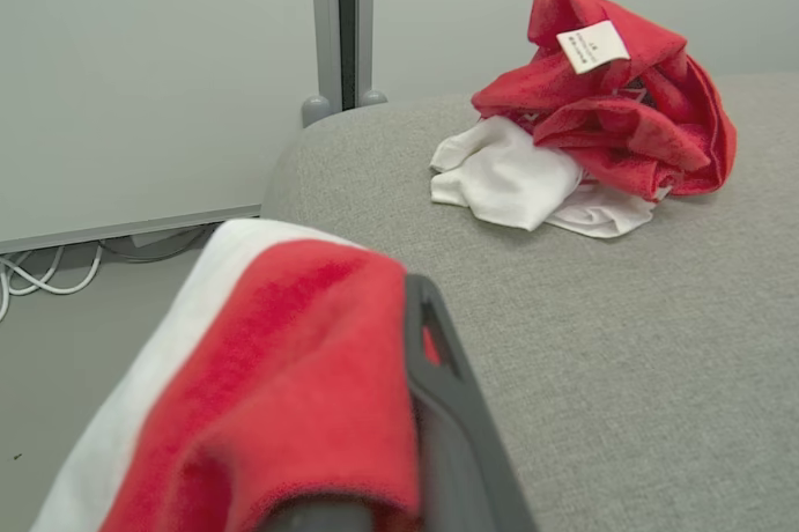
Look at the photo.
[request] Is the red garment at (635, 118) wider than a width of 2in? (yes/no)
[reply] Yes
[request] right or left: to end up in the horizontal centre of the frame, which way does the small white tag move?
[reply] left
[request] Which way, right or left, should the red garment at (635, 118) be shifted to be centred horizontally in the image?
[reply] left
